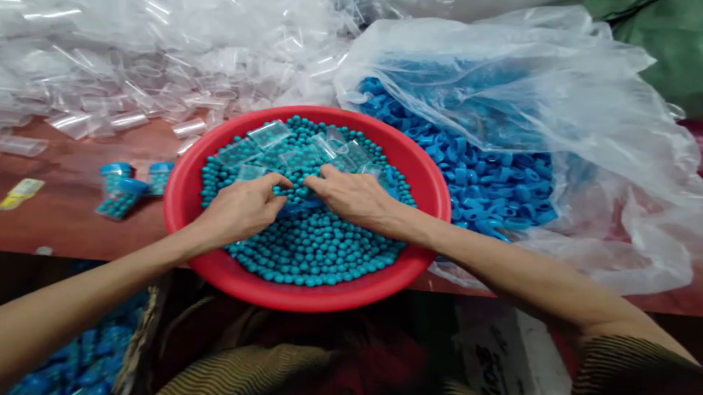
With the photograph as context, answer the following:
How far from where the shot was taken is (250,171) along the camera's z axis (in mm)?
353

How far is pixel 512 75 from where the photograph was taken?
17.89 inches

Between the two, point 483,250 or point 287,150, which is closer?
point 483,250

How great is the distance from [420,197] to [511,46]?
342 millimetres

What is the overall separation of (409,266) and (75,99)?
1.917 feet

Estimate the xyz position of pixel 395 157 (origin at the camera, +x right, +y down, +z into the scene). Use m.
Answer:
(0.065, -0.080, 0.403)

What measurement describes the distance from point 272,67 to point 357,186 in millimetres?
356

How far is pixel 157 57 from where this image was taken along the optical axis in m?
0.417

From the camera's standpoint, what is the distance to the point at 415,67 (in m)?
0.352

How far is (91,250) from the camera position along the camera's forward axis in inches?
13.04

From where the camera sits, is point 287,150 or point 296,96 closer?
point 287,150

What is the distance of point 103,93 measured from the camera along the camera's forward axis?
1.301ft

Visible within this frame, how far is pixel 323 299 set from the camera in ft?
0.894

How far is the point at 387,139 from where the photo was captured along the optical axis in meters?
0.395

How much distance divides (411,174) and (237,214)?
253 millimetres

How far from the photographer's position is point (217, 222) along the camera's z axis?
9.01 inches

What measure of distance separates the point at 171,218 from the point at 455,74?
1.514 ft

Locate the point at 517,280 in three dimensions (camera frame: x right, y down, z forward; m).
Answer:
(0.137, 0.089, 0.260)

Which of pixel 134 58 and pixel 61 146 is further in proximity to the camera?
pixel 134 58

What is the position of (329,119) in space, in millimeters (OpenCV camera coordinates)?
(-32, -154, 380)

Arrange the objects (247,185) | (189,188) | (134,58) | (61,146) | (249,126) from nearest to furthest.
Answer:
(247,185) < (189,188) < (249,126) < (61,146) < (134,58)

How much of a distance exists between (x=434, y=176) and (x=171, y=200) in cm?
31.8

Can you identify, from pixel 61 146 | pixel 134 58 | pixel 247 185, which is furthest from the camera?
pixel 134 58
